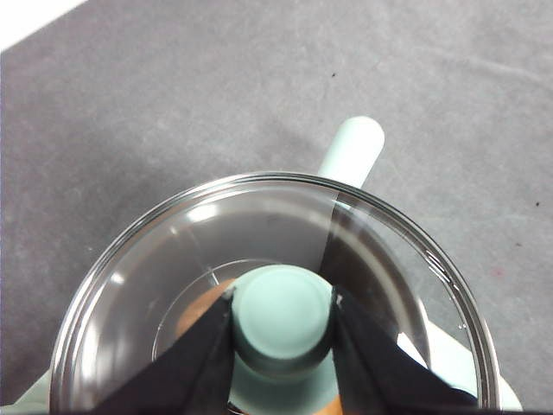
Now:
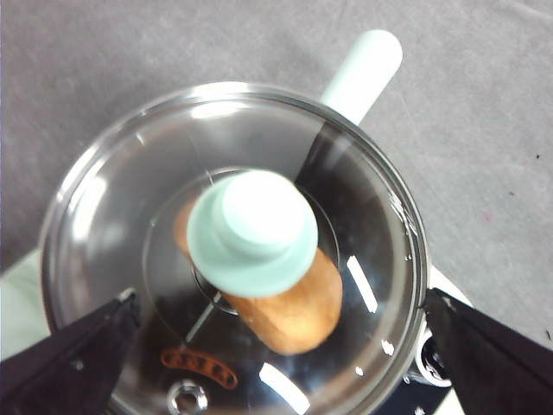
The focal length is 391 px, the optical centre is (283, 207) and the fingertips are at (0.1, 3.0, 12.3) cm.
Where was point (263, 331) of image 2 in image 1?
out of view
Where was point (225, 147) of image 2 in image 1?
[233, 238]
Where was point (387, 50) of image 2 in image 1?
[368, 134]
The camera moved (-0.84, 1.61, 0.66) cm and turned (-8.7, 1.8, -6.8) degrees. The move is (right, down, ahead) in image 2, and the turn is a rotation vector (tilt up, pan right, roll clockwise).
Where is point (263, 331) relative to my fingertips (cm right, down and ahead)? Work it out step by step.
Same point in image 1: out of view, so can't triangulate
Depth by eye: about 17.1 cm
Right of the camera = (x - centre x) * depth / focal length = (263 - 283) * 17.1 / 391 = -0.9 cm
Down from the camera = (y - centre y) * depth / focal length = (331 - 207) * 17.1 / 391 = 5.4 cm
Offset = (right, down, depth) - fingertips = (-0.9, 5.4, 17.1) - (0.1, 3.0, 12.3) = (-1.0, 2.4, 4.8) cm
Between the fingers? no
